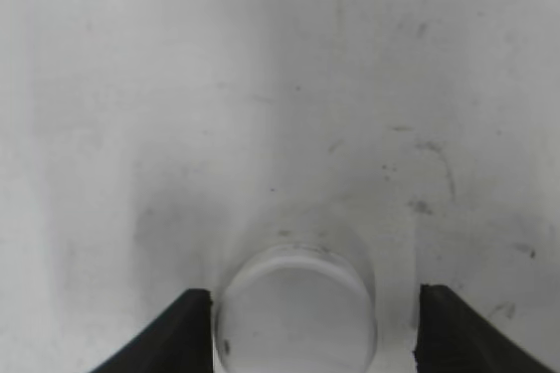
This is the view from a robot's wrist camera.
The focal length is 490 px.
What lateral correction lines the TCP up with the white cap?
0.5cm left

